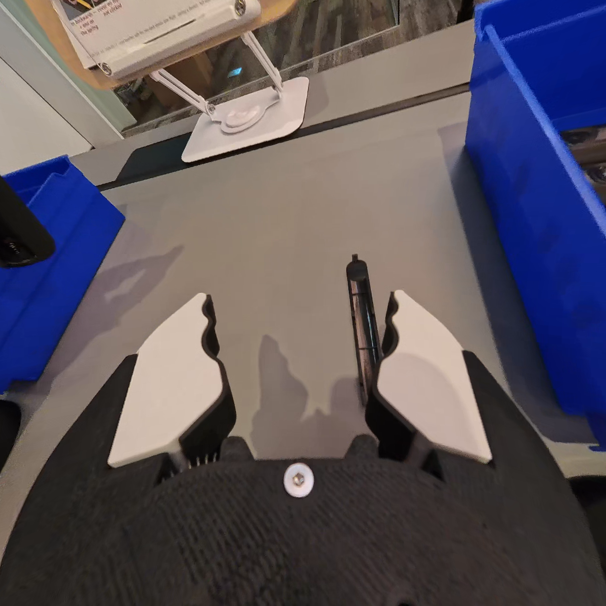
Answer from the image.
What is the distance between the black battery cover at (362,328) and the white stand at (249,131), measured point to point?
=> Somewhere around 38.9 centimetres.
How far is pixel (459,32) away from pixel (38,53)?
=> Best guess: 344.7 centimetres.
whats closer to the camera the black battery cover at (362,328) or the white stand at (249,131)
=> The black battery cover is in front.
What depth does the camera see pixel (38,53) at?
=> The depth is 212.2 centimetres.
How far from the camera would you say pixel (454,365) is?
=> Close to 8.1 centimetres.
